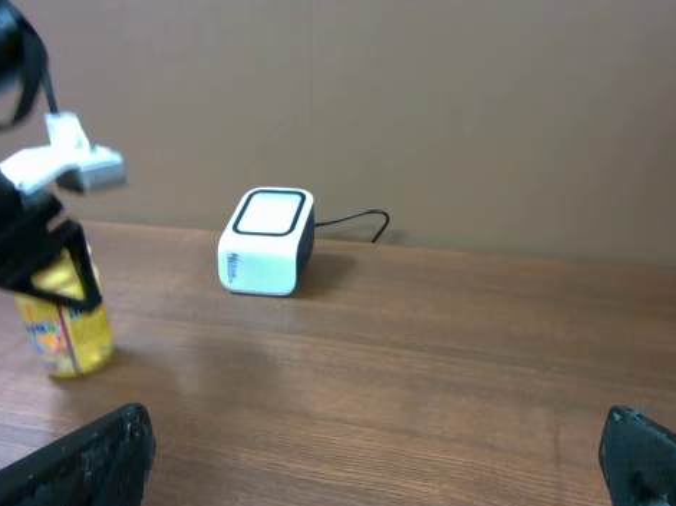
Question: For this image, determine the depth of the yellow bottle @ [71, 331]. Use centimeters. No need to be exact. Leave out the unit.
Answer: 37

Question: Is the yellow bottle @ [71, 331] sitting left or right of the fingertips?
Answer: left

